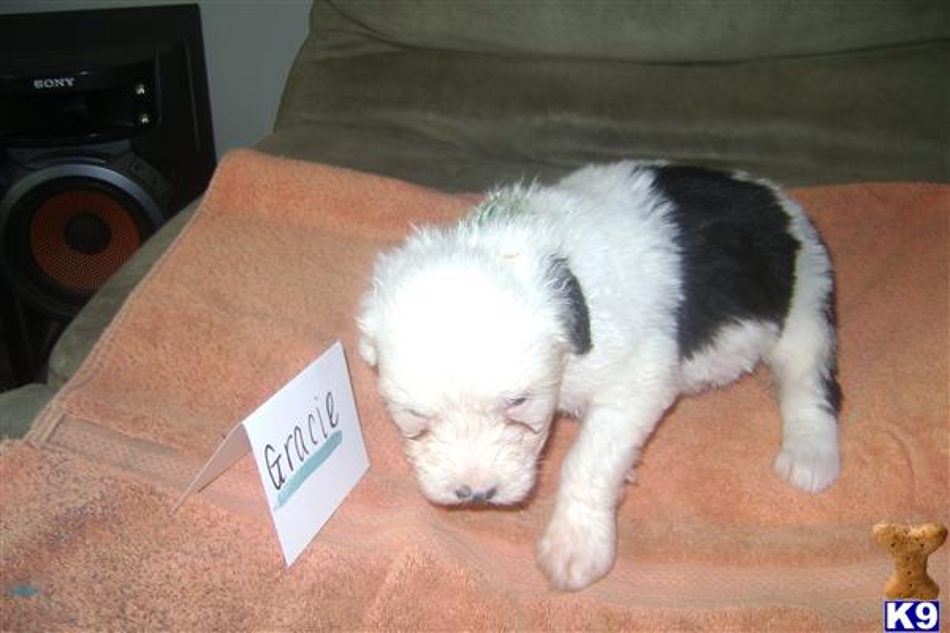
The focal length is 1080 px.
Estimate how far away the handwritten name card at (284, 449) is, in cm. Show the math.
Edges: (339, 342), (287, 565)
Real size ≈ 9.3 cm
Apparent size = √((339 − 287)² + (565 − 342)²) = 229 px
Distance = focal length × real size ÷ apparent size = 1080 × 9.3 ÷ 229 = 43.9 cm
